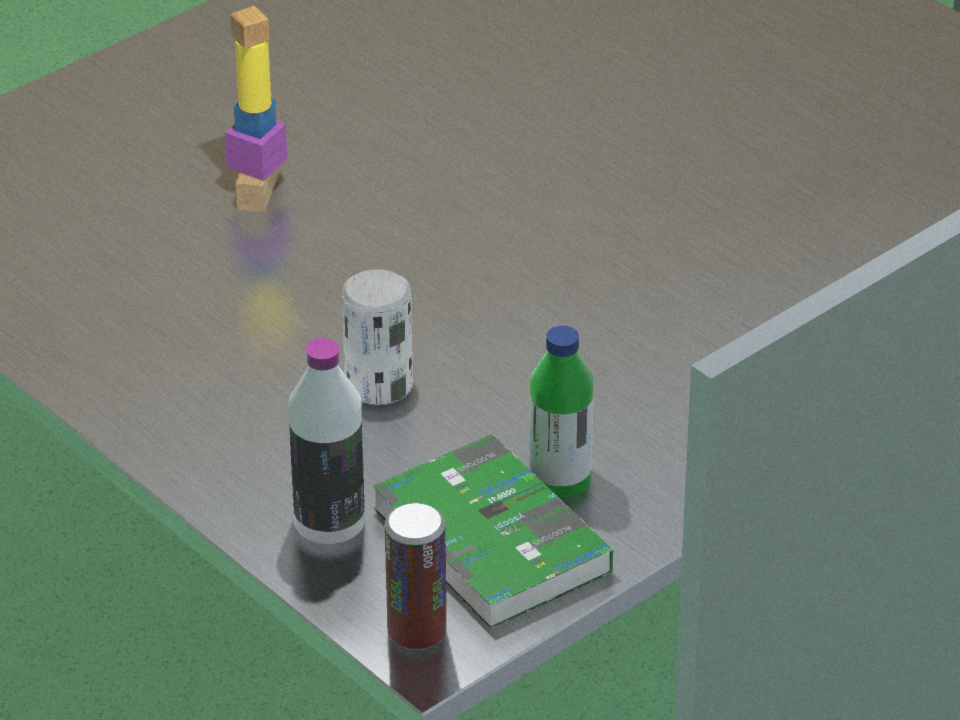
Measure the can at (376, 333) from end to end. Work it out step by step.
Real span ≈ 13.4 cm
Edges: (376, 269), (378, 405)
Span in pixels = √((378 − 376)² + (405 − 269)²) = 136 px
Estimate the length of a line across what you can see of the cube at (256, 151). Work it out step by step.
Real span ≈ 6.4 cm
Edges: (226, 153), (286, 150)
Span in pixels = √((286 − 226)² + (153 − 150)²) = 60 px
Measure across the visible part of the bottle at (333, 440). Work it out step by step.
Real span ≈ 6.5 cm
Edges: (290, 442), (362, 439)
Span in pixels = √((362 − 290)² + (442 − 439)²) = 72 px
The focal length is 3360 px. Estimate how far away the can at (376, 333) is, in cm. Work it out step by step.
Depth = focal length × real span ÷ span in pixels = 3360 × 13.4 ÷ 136 = 331.1 cm
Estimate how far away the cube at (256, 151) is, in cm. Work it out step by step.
Depth = focal length × real span ÷ span in pixels = 3360 × 6.4 ÷ 60 = 358.4 cm
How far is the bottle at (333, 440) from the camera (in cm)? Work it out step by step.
Depth = focal length × real span ÷ span in pixels = 3360 × 6.5 ÷ 72 = 303.3 cm
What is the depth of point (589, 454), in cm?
313.9
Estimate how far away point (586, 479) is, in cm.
315.3
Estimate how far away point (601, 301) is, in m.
3.38
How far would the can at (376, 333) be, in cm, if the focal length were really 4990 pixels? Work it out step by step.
Depth = focal length × real span ÷ span in pixels = 4990 × 13.4 ÷ 136 = 491.7 cm
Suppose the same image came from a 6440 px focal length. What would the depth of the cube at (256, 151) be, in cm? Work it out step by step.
Depth = focal length × real span ÷ span in pixels = 6440 × 6.4 ÷ 60 = 686.9 cm
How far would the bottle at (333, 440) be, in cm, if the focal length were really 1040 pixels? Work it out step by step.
Depth = focal length × real span ÷ span in pixels = 1040 × 6.5 ÷ 72 = 93.9 cm
